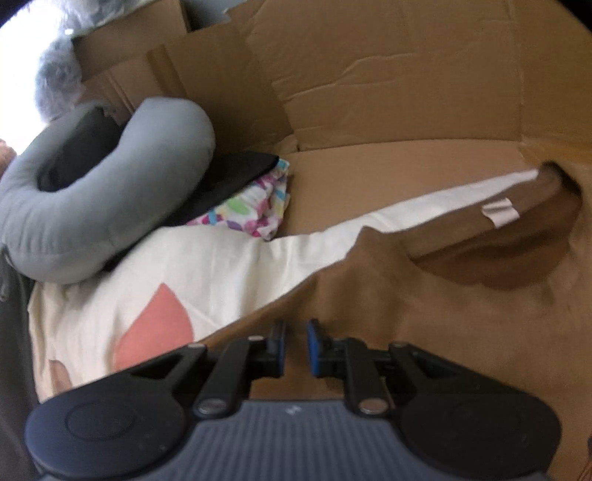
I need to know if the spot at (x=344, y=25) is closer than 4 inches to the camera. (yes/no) no
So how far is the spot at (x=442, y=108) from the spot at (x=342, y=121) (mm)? approximately 126 millimetres
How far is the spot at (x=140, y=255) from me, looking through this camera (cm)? approximately 18.8 centimetres
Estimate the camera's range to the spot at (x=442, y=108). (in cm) approximately 23.9 centimetres
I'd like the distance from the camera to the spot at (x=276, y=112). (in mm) approximately 318 millimetres
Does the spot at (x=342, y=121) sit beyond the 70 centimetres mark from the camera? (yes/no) no
